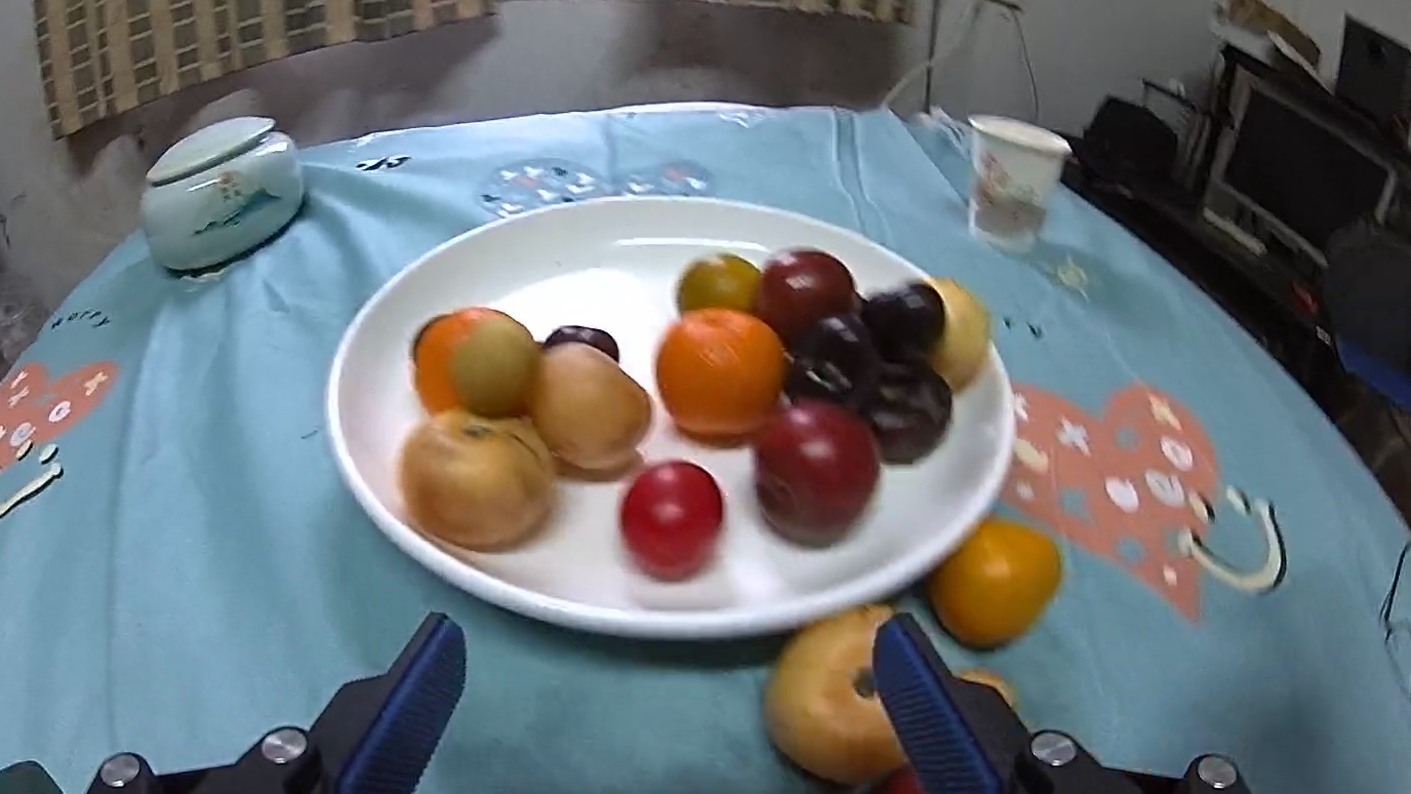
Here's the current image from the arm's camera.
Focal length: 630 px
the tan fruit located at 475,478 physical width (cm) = 4.5
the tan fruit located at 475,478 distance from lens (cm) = 16.4
